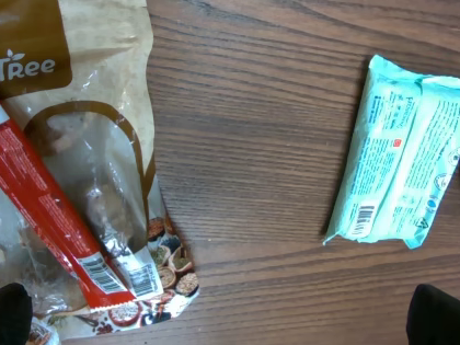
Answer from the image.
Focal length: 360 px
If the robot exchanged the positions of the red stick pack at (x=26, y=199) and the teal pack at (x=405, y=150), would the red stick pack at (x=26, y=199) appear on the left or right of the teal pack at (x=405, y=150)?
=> Right
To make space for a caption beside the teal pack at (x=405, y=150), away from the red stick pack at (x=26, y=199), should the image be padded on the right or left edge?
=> Right
